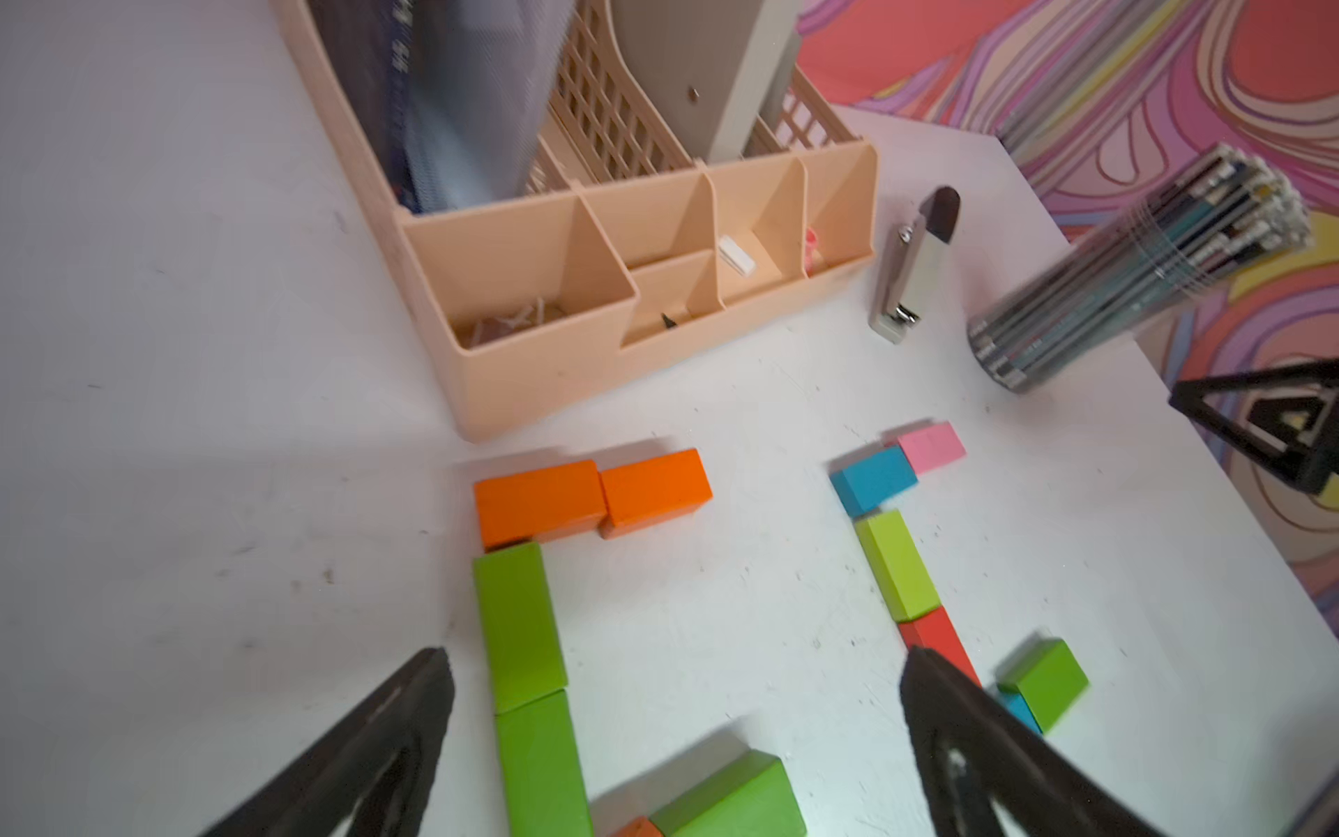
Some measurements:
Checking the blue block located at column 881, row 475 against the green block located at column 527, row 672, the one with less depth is the green block.
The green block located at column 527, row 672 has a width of 29mm.
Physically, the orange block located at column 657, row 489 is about 56mm in length.
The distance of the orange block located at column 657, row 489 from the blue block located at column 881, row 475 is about 165mm.
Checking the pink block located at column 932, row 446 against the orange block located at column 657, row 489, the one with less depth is the orange block.
